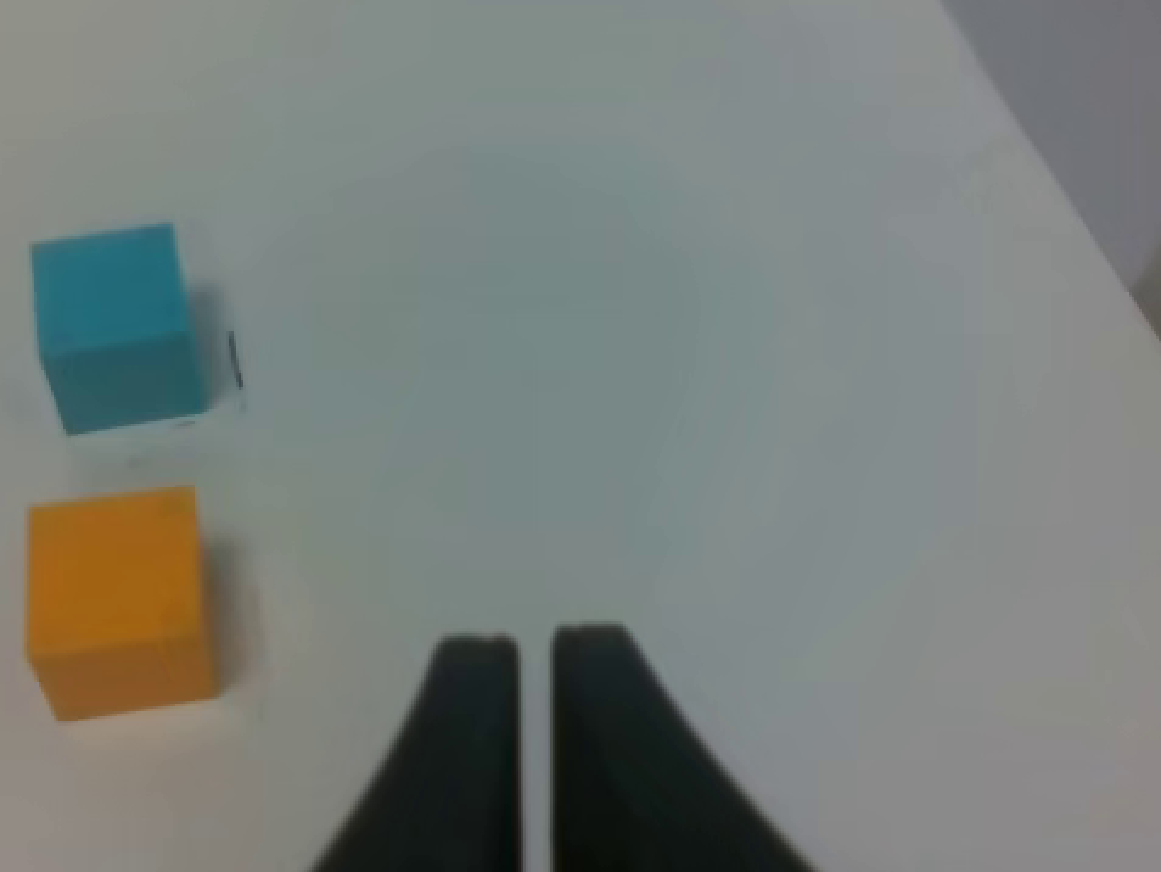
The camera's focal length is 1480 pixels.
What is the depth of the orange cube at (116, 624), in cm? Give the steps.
True span: about 5.3 cm
Endpoints: (100, 497), (128, 710)
Span in pixels = sqrt((128 - 100)^2 + (710 - 497)^2) = 215 px
Distance from the camera = focal length * true span / span in pixels = 1480 * 5.3 / 215 = 36.5 cm
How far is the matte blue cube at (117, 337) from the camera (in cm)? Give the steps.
True span: about 5.4 cm
Endpoints: (100, 235), (132, 422)
Span in pixels = sqrt((132 - 100)^2 + (422 - 235)^2) = 190 px
Distance from the camera = focal length * true span / span in pixels = 1480 * 5.4 / 190 = 42.1 cm
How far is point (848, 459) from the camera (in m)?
0.430
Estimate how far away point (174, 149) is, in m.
0.505
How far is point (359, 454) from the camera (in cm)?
42.7
